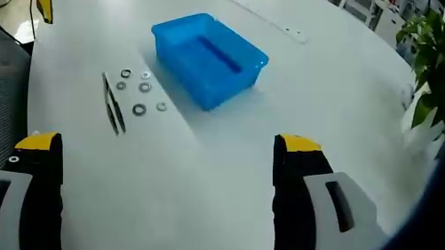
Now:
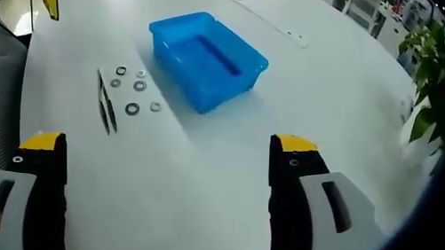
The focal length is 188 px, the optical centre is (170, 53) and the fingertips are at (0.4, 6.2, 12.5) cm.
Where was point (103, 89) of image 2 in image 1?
[109, 92]
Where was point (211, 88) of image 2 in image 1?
[215, 86]
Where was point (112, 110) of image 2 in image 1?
[119, 111]
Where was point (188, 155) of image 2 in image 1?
[193, 153]
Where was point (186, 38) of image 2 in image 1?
[187, 39]
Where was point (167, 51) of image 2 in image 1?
[170, 53]
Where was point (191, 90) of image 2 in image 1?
[195, 89]
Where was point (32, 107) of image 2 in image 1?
[38, 114]
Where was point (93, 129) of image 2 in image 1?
[100, 131]
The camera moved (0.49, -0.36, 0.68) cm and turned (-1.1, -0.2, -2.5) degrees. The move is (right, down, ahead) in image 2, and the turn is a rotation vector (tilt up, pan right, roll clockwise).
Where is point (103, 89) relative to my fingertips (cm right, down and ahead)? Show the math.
In image 1: (109, 92)
Lens distortion: small
Without the rotation = (109, 92) rotated by (1.1, 0.2, 2.5) degrees = (108, 86)
Shift in x = 108 - 103 = 5 px, too small to triangulate
Depth ~ 26.5 cm
Right of the camera ~ -10.0 cm
Down from the camera ~ 5.5 cm
Offset = (right, down, depth) - fingertips = (-10.0, 5.5, 26.5) - (0.4, 6.2, 12.5) = (-10.4, -0.7, 14.0) cm
Is that point where the fingertips would close? no
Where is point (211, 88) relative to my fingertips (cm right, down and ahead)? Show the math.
In image 1: (215, 86)
Lens distortion: small
Without the rotation = (215, 86) rotated by (1.1, 0.2, 2.5) degrees = (214, 84)
Shift in y = 84 - 88 = -4 px, too small to triangulate
Depth ~ 20.8 cm
Right of the camera ~ 4.7 cm
Down from the camera ~ 4.0 cm
Offset = (right, down, depth) - fingertips = (4.7, 4.0, 20.8) - (0.4, 6.2, 12.5) = (4.3, -2.2, 8.3) cm
Is that point where the fingertips would close? no
